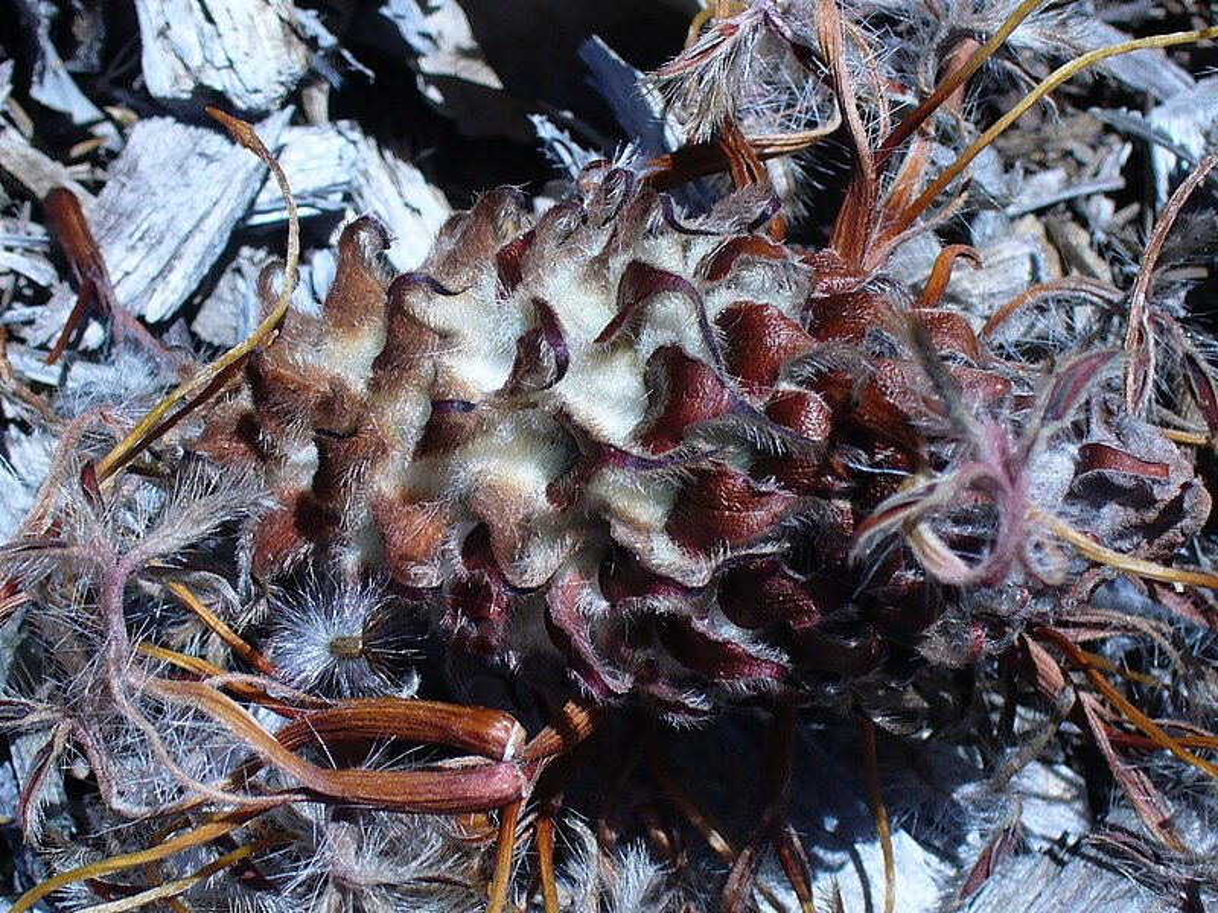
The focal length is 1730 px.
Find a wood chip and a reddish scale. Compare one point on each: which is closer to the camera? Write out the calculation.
Wood chip: pixel (171, 212), depth ≈ 9.9 cm
Reddish scale: pixel (579, 638), depth ≈ 7.7 cm
Compare the depths: 7.7 < 9.9
Closer to the camera: reddish scale
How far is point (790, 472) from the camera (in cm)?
7.4
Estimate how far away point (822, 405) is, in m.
0.074
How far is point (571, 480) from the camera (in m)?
0.075
